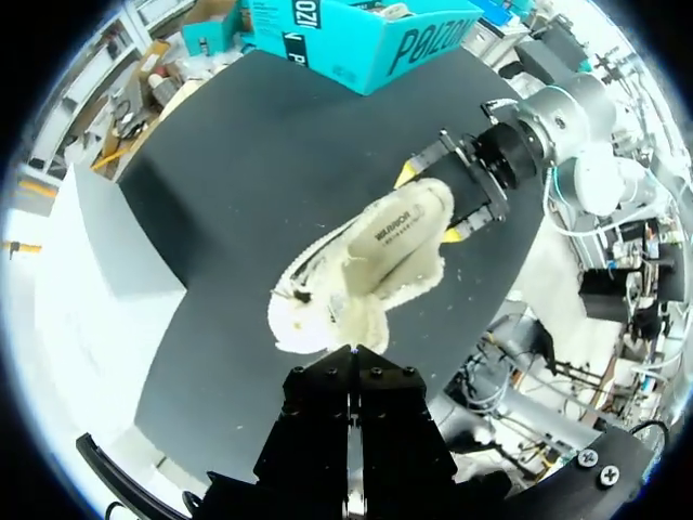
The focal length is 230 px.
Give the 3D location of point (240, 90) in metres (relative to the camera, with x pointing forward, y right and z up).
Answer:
(0.270, -0.191, 0.300)

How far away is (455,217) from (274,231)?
254 mm

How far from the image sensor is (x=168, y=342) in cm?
24.2

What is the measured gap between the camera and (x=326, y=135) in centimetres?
28.8

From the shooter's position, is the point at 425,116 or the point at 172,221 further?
the point at 425,116

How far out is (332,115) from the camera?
0.951ft

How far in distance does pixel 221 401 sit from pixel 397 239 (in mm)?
334

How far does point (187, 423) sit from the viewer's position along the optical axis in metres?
0.23

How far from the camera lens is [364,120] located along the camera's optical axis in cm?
29.6

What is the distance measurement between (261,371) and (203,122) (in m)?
0.39

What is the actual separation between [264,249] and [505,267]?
37.2 centimetres

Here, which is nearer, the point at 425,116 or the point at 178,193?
the point at 178,193

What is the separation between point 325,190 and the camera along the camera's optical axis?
0.28 meters

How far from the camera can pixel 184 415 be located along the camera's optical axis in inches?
9.28

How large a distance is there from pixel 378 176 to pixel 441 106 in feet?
0.69

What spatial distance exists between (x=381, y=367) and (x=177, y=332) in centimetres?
31.0

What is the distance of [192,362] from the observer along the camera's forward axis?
247mm

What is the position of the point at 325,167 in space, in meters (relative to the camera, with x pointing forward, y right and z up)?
(0.286, -0.037, 0.132)

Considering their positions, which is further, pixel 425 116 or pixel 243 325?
pixel 425 116

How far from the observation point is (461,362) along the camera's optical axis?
0.31 m

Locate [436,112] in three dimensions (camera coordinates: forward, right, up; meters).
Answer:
(0.317, 0.148, 0.271)
